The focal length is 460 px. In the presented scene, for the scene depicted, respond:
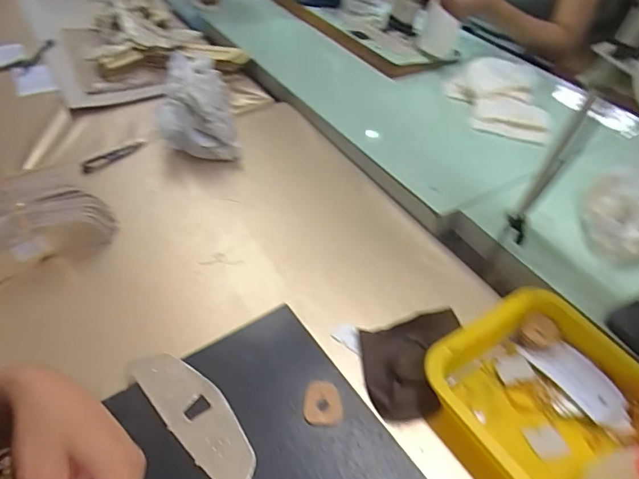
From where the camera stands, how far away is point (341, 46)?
0.915 meters

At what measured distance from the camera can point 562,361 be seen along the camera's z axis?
474 millimetres

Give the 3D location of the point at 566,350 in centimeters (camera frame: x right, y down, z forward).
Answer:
(25.9, 11.7, 47.9)

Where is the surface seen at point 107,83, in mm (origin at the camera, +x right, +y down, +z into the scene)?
(-368, -271, 795)

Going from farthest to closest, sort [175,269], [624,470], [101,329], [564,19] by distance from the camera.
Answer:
[564,19] → [175,269] → [101,329] → [624,470]

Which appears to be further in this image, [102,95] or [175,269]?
[102,95]

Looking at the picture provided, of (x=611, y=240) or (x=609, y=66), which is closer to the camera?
(x=609, y=66)

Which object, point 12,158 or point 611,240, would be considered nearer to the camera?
point 611,240

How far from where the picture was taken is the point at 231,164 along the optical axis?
67.5 cm

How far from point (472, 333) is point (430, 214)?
19.5 centimetres

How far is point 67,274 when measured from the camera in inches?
20.76

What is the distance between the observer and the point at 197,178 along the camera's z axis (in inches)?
26.16

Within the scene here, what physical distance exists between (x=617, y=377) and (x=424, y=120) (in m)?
0.533

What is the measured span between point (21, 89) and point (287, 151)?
485 mm

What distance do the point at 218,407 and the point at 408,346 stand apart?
200 millimetres

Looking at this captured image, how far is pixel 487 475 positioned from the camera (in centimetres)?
44.8

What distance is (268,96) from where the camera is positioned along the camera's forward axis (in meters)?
0.805

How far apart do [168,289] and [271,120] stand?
0.346 meters

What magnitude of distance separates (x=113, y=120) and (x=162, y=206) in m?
0.214

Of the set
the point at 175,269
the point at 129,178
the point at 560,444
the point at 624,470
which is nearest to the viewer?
the point at 624,470

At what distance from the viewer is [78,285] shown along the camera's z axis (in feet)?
1.722

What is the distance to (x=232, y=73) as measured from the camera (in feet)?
2.728

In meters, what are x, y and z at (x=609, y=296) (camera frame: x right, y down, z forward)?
(0.337, 0.066, 0.532)
